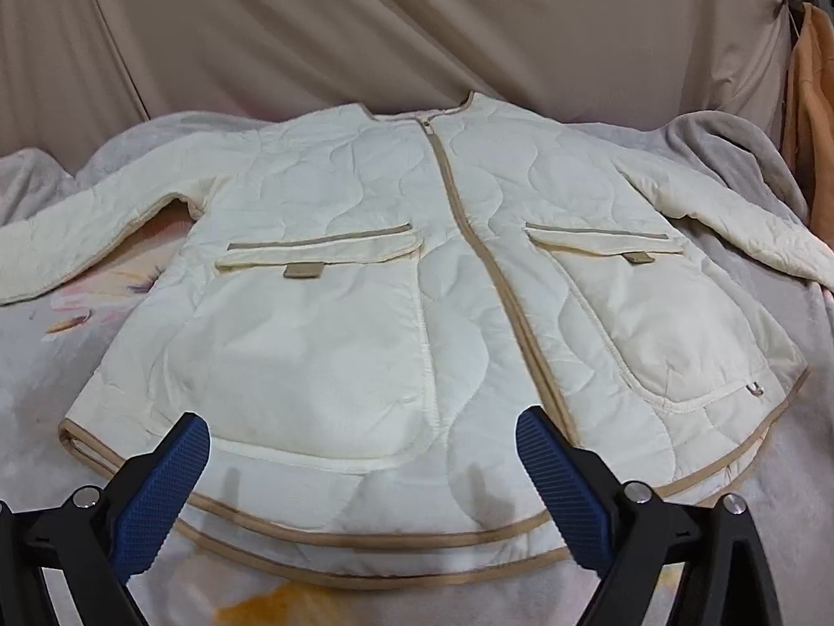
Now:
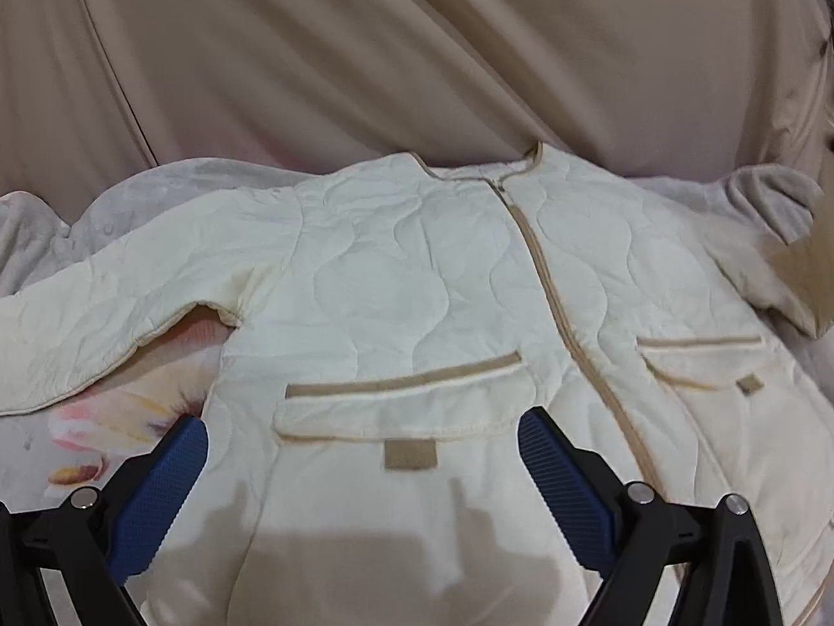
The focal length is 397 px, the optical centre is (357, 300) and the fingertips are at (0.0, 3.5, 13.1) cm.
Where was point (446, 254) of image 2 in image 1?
[366, 166]
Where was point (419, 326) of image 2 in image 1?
[335, 209]
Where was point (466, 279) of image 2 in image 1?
[379, 181]
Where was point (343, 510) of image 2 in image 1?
[250, 302]
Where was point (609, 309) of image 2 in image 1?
[503, 203]
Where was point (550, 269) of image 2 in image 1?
[454, 175]
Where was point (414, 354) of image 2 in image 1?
[328, 225]
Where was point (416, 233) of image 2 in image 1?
[345, 153]
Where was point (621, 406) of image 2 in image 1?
[494, 258]
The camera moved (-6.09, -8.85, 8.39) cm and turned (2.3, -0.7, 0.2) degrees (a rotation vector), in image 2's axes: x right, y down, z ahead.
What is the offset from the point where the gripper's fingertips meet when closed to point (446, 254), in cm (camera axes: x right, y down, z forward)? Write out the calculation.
Same point in image 1: (366, 166)
Lens distortion: small
Without the rotation = (366, 166) rotated by (-2.3, 0.7, -0.2) degrees = (370, 183)
Disparity in x = 370 − 446 = -76 px
Pixels from centre = 370 − 357 = 13 px
Depth = (focal length × move right − pixels from centre × move ahead) ÷ disparity = (397 × (-6.09) − 13 × 8.39) ÷ (-76) = (-2417.73 − 109.07) ÷ (-76) = -2526.8 ÷ (-76) = 33.2 cm
Right of the camera = (x − centre x) × depth ÷ focal length = (446 − 357) × 33.2 ÷ 397 = 7.4 cm
Down from the camera = (y − centre y) × depth ÷ focal length = (254 − 300) × 33.2 ÷ 397 = -3.8 cm
Offset = (right, down, depth) − fingertips = (7.4, -3.8, 33.2) − (0.0, 3.5, 13.1) = (7.4, -7.3, 20.1) cm
Is that point where the fingertips would close? no
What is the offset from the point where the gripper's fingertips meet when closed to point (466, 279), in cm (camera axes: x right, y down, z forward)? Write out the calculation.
Same point in image 1: (379, 181)
Lens distortion: small
Without the rotation = (379, 181) rotated by (-2.3, 0.7, -0.2) degrees = (383, 198)
Disparity in x = 383 − 466 = -83 px
Pixels from centre = 383 − 357 = 26 px
Depth = (focal length × move right − pixels from centre × move ahead) ÷ disparity = (397 × (-6.09) − 26 × 8.39) ÷ (-83) = (-2417.73 − 218.14) ÷ (-83) = -2635.87 ÷ (-83) = 31.8 cm
Right of the camera ≈ 8.9 cm
Down from the camera ≈ -1.7 cm
Offset = (right, down, depth) − fingertips = (8.9, -1.7, 31.8) − (0.0, 3.5, 13.1) = (8.9, -5.2, 18.7) cm
Is that point where the fingertips would close? no
